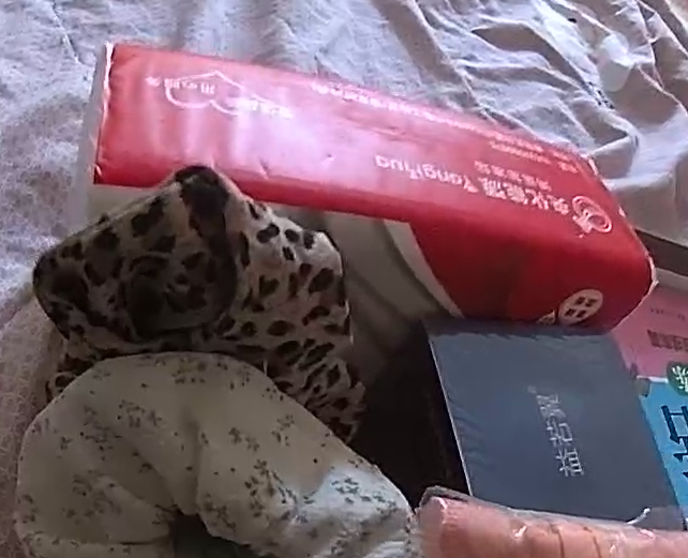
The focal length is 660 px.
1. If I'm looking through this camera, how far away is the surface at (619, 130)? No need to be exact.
approximately 0.40 m
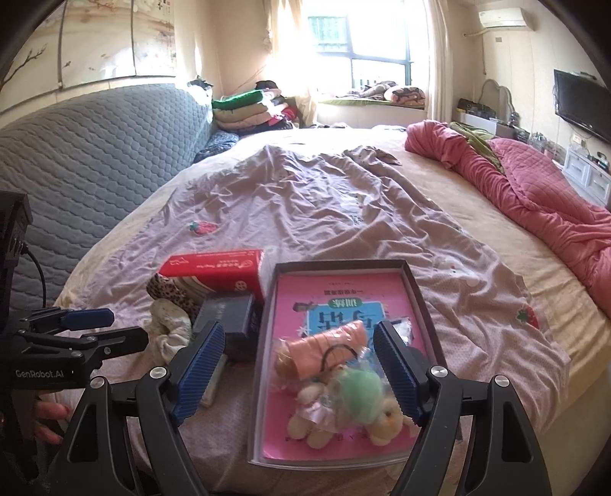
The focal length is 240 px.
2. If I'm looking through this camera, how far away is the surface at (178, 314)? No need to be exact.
approximately 0.30 m
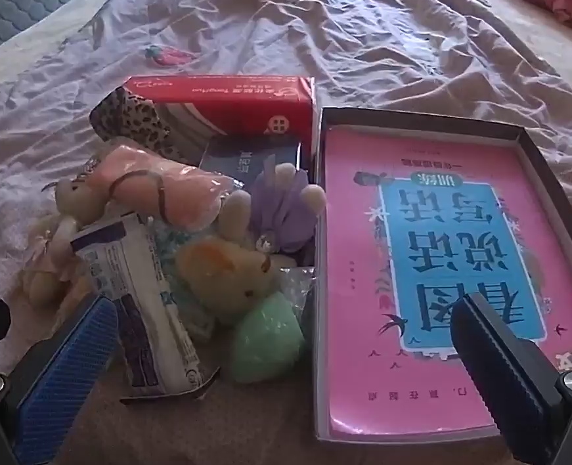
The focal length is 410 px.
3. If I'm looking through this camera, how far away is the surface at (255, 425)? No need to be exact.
approximately 0.22 m
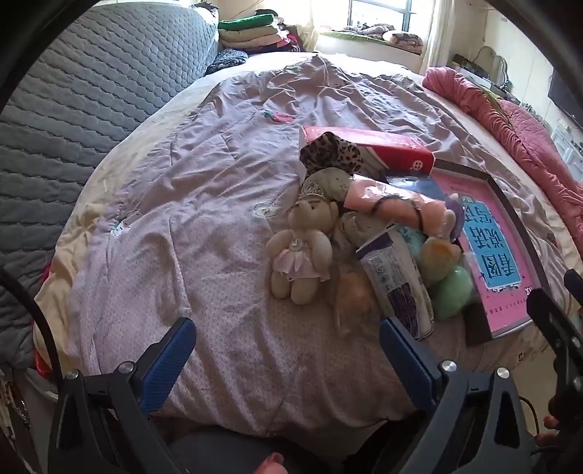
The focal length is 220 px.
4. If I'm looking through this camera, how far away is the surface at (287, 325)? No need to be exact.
approximately 0.20 m
